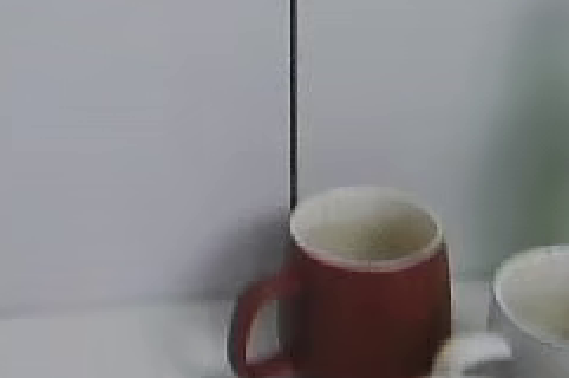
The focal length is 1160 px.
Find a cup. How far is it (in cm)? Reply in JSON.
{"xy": [360, 289], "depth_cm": 57.0}
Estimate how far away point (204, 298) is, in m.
0.695
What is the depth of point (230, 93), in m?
0.639
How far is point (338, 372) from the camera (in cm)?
59.1
